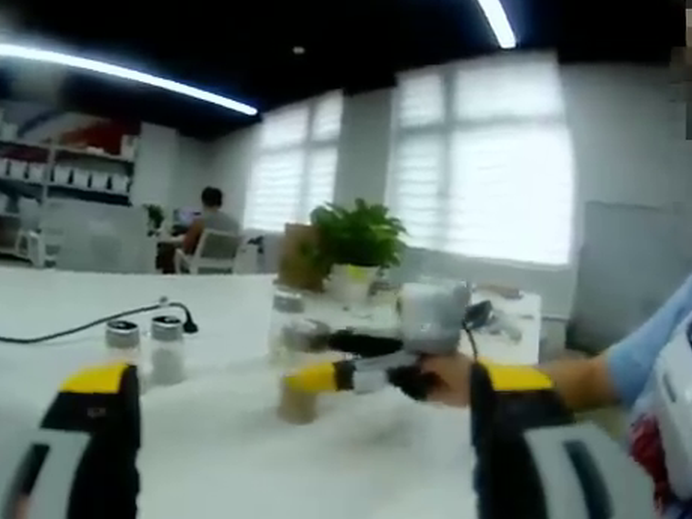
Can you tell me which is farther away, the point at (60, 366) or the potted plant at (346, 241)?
potted plant at (346, 241)
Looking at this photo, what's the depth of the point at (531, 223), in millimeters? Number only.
2143
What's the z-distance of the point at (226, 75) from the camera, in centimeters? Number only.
334.4
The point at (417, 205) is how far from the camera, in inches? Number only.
108.8
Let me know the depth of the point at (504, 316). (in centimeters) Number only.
85.9
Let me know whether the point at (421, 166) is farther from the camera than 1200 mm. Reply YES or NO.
YES
